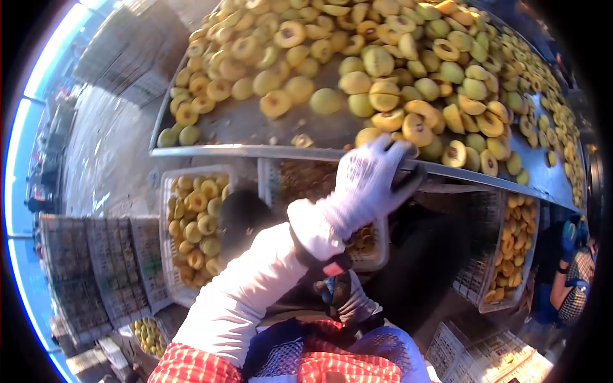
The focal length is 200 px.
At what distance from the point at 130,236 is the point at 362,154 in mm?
1011

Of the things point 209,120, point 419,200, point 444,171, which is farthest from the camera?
point 419,200

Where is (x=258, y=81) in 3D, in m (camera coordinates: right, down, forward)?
(-0.111, -0.282, 0.403)

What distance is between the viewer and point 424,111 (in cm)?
31.2

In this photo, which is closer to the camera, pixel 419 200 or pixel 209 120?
pixel 209 120

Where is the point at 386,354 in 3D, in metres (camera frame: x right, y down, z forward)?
(0.136, 0.260, 0.225)

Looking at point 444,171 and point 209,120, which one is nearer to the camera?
point 444,171

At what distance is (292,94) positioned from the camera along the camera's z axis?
396 millimetres

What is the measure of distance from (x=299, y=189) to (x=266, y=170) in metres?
0.16

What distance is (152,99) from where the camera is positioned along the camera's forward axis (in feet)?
3.29

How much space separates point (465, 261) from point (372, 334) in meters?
0.69

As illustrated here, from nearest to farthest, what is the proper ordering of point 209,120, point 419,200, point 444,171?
point 444,171 → point 209,120 → point 419,200

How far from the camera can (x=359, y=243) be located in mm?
614

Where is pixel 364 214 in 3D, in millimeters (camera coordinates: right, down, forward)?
(71, 19, 223)

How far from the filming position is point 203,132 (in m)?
0.45

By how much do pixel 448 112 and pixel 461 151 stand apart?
96mm

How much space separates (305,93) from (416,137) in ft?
0.83

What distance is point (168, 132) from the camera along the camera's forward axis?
435mm

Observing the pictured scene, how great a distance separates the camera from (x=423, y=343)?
65.5cm

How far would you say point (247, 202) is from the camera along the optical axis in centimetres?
44.7

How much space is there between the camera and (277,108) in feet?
1.32

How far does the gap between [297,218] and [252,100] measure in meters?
0.36
